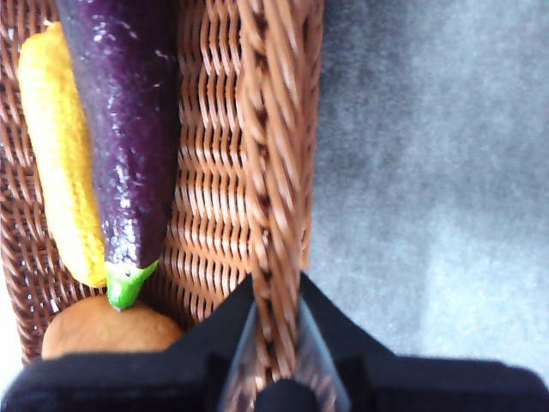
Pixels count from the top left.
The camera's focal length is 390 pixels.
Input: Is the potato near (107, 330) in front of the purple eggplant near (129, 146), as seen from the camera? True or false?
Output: false
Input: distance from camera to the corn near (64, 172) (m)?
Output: ~0.169 meters
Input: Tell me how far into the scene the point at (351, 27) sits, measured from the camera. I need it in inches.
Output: ~5.4 inches
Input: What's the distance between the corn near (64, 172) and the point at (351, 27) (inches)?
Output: ~5.2 inches
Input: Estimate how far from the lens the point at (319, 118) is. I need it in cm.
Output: ~15.0 centimeters
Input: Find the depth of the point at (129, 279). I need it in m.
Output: ~0.171 meters
